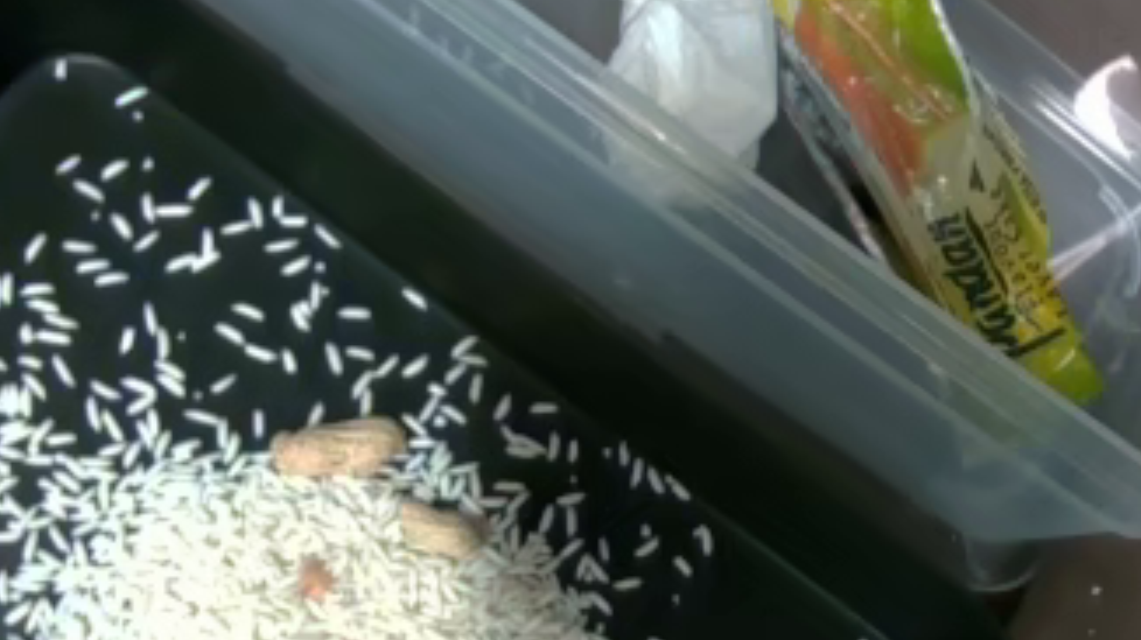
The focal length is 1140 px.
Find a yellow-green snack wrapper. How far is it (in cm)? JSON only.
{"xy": [929, 145], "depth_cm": 27.8}
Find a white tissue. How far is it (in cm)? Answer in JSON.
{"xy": [694, 54], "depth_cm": 25.1}
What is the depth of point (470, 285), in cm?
25.5
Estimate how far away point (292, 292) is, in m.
0.254
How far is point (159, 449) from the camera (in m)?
0.241
